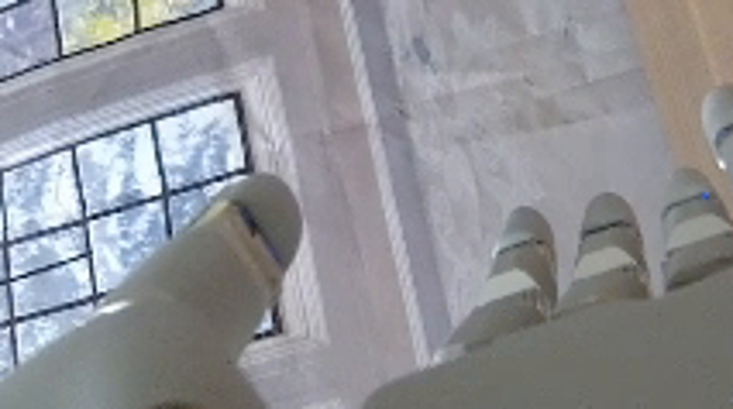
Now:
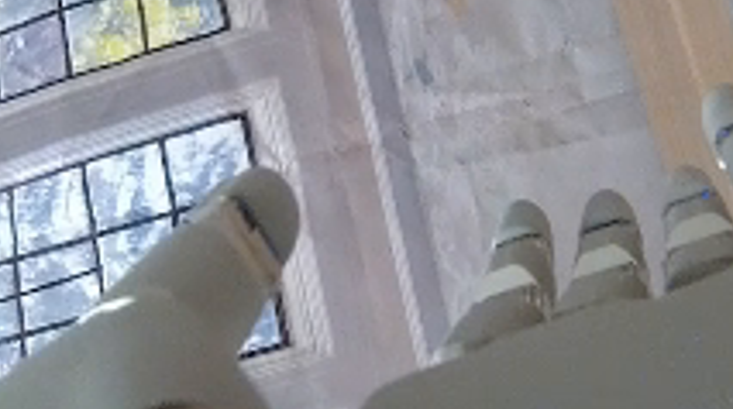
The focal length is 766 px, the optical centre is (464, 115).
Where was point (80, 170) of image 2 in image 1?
[71, 153]
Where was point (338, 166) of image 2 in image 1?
[334, 148]
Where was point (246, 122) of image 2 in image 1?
[239, 102]
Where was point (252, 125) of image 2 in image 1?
[246, 105]
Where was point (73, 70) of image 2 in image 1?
[64, 51]
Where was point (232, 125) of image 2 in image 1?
[225, 105]
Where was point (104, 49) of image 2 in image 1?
[96, 29]
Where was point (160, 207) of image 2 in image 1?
[150, 190]
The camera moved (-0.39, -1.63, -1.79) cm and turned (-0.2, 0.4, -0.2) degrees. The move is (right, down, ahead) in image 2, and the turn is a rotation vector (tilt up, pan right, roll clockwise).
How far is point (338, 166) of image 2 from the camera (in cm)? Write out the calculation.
Same point in image 1: (334, 148)
Lens distortion: small
With the camera's turn undone = (334, 148) rotated by (0.2, -0.4, 0.2) degrees = (328, 145)
Disparity in y = 145 - 166 = -21 px
Pixels from centre = 145 - 115 = 30 px
Depth = (focal length * move down - pixels from centre * move ahead) / disparity = (766 * (-1.63) - 30 * (-1.79)) / (-21) = (-1248.58 - (-53.7)) / (-21) = -1194.88 / (-21) = 56.9 cm
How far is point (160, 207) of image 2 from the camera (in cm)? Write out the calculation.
Same point in image 1: (150, 190)
Lens distortion: small, but non-square pixels can throw off triangulation
Estimated depth ~ 59.1 cm
